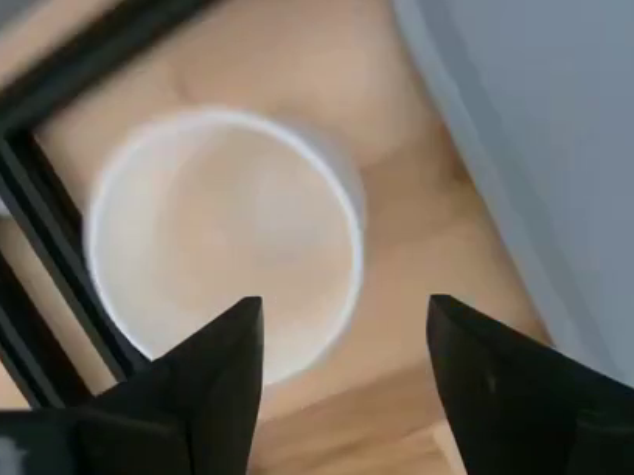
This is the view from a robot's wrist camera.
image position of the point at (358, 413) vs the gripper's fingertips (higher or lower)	Lower.
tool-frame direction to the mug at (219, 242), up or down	Down.
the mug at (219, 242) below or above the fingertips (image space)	Above.
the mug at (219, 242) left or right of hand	Left.
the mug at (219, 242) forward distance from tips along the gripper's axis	134 mm.
